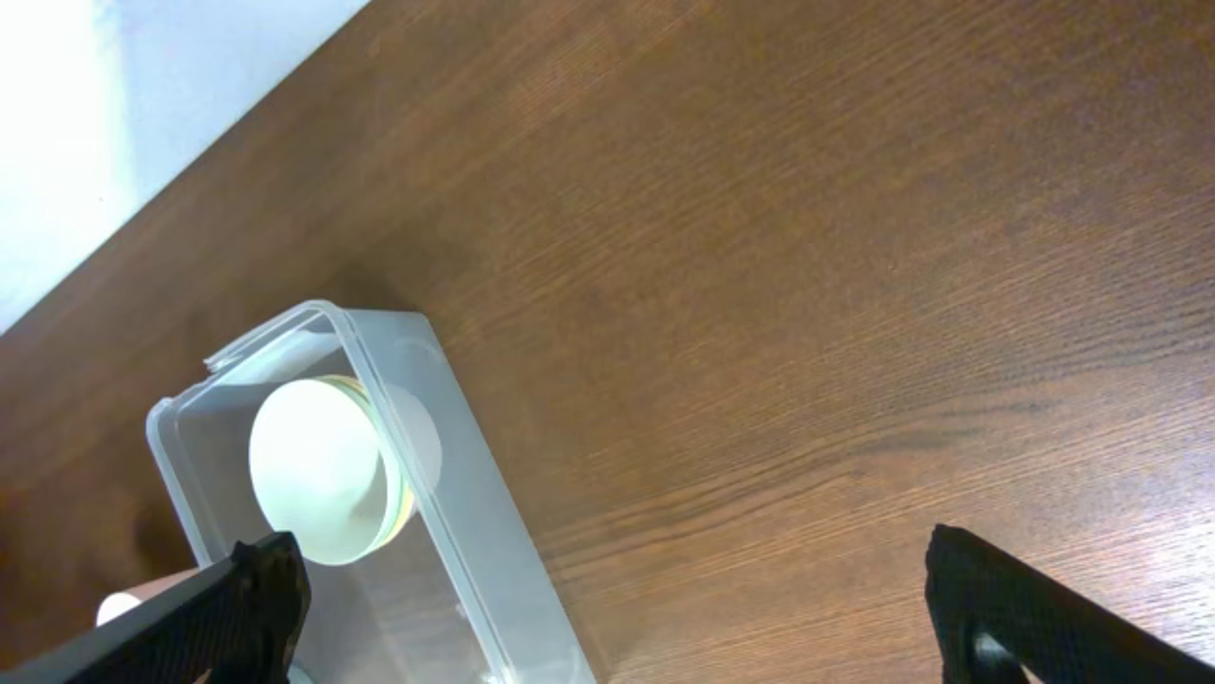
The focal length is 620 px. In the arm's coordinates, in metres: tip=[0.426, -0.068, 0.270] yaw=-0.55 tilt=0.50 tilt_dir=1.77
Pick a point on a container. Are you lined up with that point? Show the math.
Container: pixel (441, 610)
Where the gripper would land: (770, 369)
Offset right in the image ≈ -0.232 m
Offset up in the image ≈ -0.193 m
Image right, in the arm's axes = (cos(yaw), sin(yaw)) = (cos(-0.55), sin(-0.55)) = (0.853, -0.523)
Image up, in the arm's axes = (-sin(yaw), cos(yaw)) = (0.523, 0.853)
Move = offset right × image right + offset up × image up = -0.232 × (0.853, -0.523) + (-0.193) × (0.523, 0.853) = (-0.299, -0.043) m
Target = tip + move = (0.426, -0.068) + (-0.299, -0.043) = (0.127, -0.111) m
Length of the move = √((-0.299)² + (-0.043)²) = 0.302 m
Lined up (within 0.02 m)? 0.302 ≥ 0.02, so no
